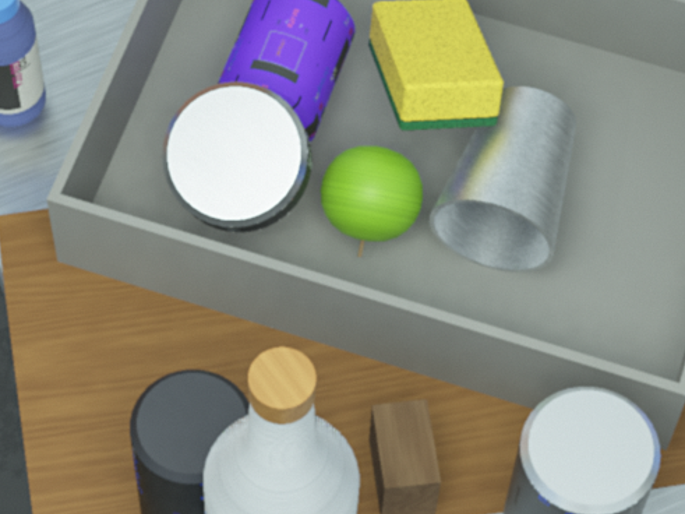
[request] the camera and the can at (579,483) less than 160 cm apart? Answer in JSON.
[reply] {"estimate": true}
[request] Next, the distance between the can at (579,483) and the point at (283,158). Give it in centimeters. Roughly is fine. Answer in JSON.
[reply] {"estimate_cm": 26}
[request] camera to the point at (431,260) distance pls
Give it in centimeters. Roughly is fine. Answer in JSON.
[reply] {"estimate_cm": 136}
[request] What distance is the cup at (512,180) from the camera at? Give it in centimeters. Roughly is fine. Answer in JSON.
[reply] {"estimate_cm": 131}
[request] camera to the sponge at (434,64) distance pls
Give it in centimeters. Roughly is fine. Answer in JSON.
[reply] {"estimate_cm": 132}
